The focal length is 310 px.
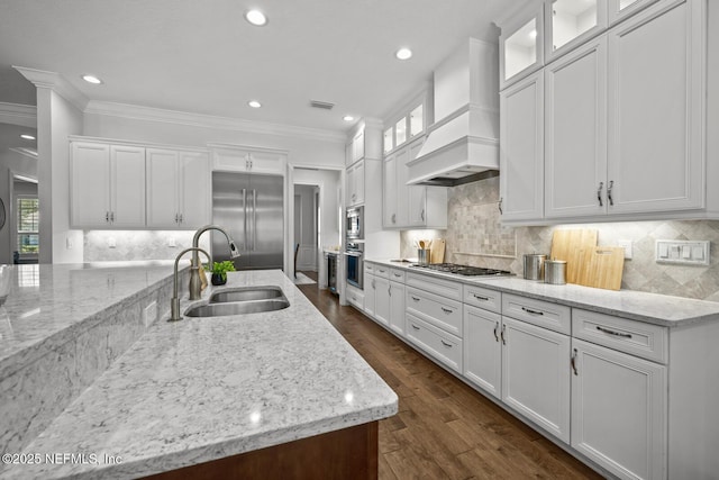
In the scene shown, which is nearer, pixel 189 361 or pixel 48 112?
pixel 189 361

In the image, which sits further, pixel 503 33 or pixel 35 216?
pixel 35 216

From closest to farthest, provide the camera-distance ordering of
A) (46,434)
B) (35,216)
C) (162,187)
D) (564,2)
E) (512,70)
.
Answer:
(46,434) < (564,2) < (512,70) < (162,187) < (35,216)

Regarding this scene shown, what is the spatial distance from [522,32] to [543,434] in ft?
9.08

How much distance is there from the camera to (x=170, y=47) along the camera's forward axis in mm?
2807

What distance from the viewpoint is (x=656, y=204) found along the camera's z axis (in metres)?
1.51

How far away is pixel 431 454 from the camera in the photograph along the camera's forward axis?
1.73 metres

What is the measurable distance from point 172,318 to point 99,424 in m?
0.72

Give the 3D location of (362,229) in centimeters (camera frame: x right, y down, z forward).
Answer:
(4, -15, 463)

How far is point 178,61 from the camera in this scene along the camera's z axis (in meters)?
3.03

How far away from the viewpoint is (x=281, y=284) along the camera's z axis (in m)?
2.06

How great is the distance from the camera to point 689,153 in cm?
140

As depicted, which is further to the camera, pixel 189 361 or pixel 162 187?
pixel 162 187

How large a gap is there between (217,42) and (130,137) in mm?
2326

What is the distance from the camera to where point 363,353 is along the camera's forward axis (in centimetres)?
321

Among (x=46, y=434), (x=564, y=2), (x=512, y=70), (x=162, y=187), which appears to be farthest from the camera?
(x=162, y=187)

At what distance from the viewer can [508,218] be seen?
7.81 ft

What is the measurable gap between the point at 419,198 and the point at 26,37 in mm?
3951

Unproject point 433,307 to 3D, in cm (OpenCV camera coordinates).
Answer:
(69, 63, 288)

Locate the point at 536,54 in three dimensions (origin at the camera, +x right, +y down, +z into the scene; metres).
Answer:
(1.23, -1.29, 2.13)

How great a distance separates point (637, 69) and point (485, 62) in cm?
134

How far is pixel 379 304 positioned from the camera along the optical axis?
4.03m

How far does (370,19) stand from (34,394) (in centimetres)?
288
